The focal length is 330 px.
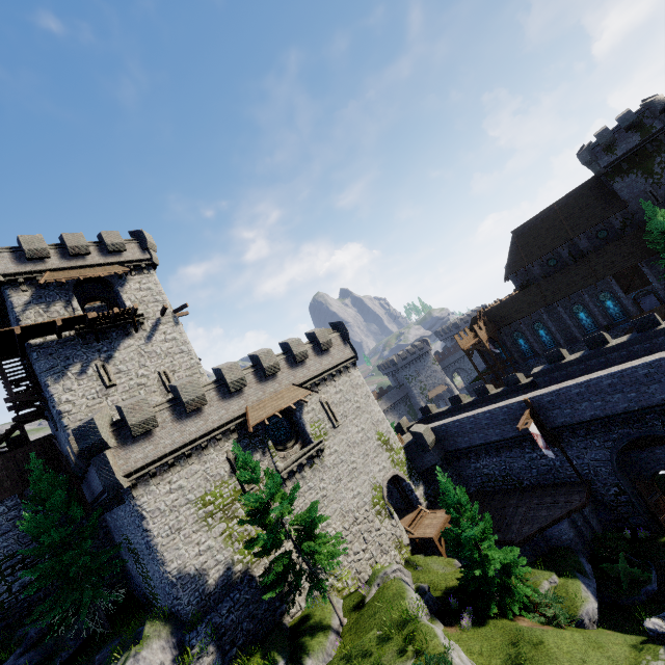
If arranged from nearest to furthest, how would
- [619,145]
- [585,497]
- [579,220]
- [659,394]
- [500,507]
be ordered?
[659,394], [585,497], [500,507], [619,145], [579,220]

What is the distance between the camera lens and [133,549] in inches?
792

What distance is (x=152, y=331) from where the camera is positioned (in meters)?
26.9

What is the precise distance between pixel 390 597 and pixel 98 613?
1805cm

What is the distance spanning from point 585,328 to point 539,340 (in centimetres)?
534

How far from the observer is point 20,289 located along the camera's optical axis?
2297 centimetres

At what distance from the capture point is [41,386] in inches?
893

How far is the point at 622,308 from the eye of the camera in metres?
39.3

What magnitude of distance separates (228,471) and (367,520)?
36.3 feet

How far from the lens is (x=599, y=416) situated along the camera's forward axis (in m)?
22.1

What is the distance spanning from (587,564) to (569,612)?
13.9ft

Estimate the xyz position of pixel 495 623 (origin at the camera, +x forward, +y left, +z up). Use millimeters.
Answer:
(16734, -8184, -14669)

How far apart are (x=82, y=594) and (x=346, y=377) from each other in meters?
22.0

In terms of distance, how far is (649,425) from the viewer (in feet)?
68.6

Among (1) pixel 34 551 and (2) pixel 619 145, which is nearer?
(1) pixel 34 551

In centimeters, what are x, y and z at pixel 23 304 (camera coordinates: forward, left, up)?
(2267, 2108, 188)

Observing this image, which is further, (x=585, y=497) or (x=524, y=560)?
(x=585, y=497)

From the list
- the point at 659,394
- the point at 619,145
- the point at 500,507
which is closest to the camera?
the point at 659,394

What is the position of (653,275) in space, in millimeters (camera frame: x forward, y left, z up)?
(36594, -35279, 6232)

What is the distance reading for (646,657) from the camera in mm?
14062

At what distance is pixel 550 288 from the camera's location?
44156 mm

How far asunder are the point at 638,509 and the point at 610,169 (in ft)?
121

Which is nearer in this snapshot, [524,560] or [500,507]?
[524,560]
